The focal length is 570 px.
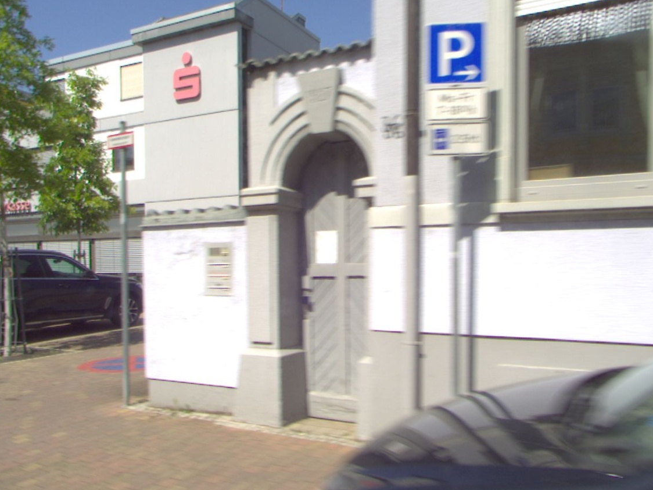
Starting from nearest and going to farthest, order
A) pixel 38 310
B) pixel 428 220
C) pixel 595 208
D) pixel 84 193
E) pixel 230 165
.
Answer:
1. pixel 595 208
2. pixel 428 220
3. pixel 38 310
4. pixel 84 193
5. pixel 230 165

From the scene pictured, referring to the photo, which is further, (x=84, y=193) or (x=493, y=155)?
(x=84, y=193)

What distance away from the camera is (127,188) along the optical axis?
22.0 metres

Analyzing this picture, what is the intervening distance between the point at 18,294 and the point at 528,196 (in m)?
9.05

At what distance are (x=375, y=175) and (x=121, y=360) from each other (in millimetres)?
5814

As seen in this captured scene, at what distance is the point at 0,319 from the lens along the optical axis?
10.8 m

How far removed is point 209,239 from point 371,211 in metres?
1.81

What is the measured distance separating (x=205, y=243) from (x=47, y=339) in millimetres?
7285

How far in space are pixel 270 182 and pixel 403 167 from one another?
1371mm

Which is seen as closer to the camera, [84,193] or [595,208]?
[595,208]

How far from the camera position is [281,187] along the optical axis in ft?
17.2

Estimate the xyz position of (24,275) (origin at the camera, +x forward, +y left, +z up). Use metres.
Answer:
(11.44, 5.92, -0.59)

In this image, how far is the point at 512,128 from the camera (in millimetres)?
4209

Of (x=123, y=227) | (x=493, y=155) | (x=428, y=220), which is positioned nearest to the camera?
(x=493, y=155)

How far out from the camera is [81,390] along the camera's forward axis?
662cm

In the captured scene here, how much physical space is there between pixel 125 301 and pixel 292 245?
919 cm

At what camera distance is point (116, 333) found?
39.2 ft

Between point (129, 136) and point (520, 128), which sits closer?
point (520, 128)

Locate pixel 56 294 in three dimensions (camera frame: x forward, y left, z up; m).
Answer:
(11.86, 5.50, -0.98)

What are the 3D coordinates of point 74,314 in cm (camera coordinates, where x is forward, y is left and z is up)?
(1226, 534, -144)

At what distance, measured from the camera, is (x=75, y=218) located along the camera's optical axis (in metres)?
15.8

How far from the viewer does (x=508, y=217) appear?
4153 millimetres

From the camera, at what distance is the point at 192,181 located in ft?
66.3
